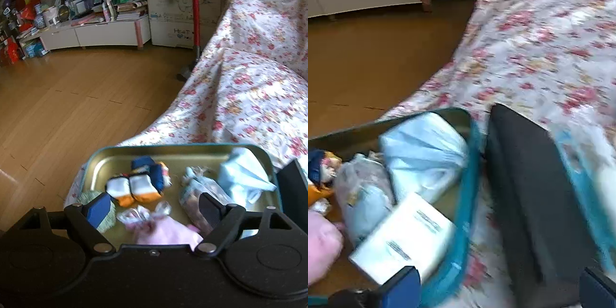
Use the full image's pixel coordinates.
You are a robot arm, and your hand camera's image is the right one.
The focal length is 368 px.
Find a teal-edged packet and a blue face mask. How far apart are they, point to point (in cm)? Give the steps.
Teal-edged packet: at (606, 199), depth ≈ 26.4 cm
Blue face mask: at (424, 155), depth ≈ 30.4 cm
Gap in the image plane ≈ 14.7 cm
Depth gap = 30.4 - 26.4 = 4.0 cm
Distance = sqrt(gap in the image plane^2 + depth gap^2) = sqrt(14.7^2 + 4.0^2) = 15.2 cm
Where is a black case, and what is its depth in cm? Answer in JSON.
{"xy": [532, 204], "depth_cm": 22.8}
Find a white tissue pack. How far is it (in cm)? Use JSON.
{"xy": [404, 244], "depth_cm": 25.7}
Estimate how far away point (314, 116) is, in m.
1.17
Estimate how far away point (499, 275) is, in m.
0.27
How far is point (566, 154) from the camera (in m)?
0.31
